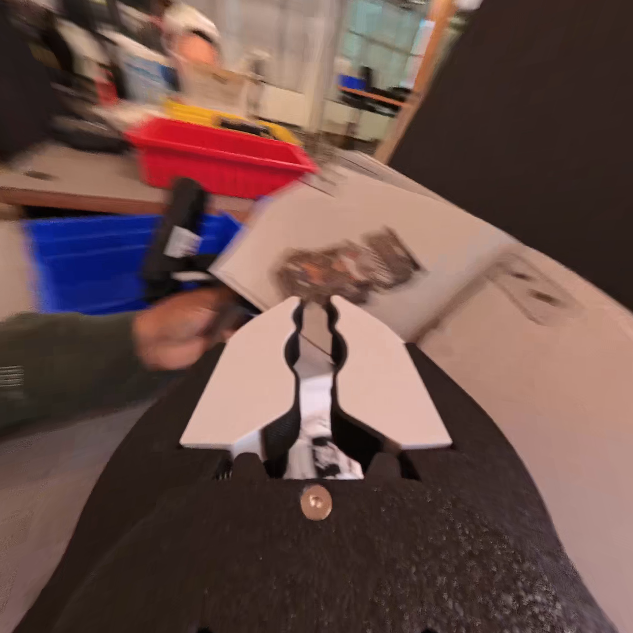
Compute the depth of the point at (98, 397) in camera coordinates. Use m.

about 0.253 meters

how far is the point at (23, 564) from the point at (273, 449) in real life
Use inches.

about 11.8 inches

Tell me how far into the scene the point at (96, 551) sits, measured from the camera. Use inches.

about 1.8 inches

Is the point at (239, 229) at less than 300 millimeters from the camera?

nope

